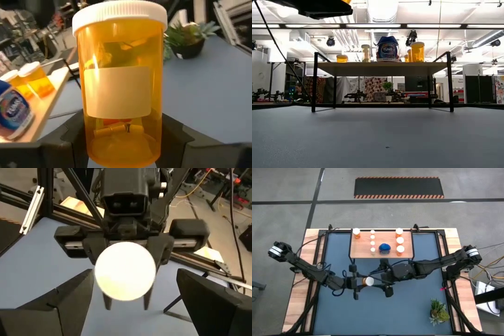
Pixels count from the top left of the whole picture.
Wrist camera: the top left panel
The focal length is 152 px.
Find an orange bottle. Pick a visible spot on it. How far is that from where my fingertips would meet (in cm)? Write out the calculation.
Where the fingertips would meet: at (119, 111), depth ≈ 11.0 cm
Orange bottle: at (117, 88), depth ≈ 6.4 cm
Ahead = object depth − fingertip depth = 6.4 − 11.0 = -4.6 cm
Right of the fingertips ≈ -0.5 cm
Down from the fingertips ≈ -1.8 cm
Straight-line distance = √(ahead² + right² + down²) = √((-4.6)² + (-0.5)² + (-1.8)²) = 5.0 cm
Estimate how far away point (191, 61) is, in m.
0.459
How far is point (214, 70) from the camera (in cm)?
39.3
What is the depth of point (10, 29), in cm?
345.7
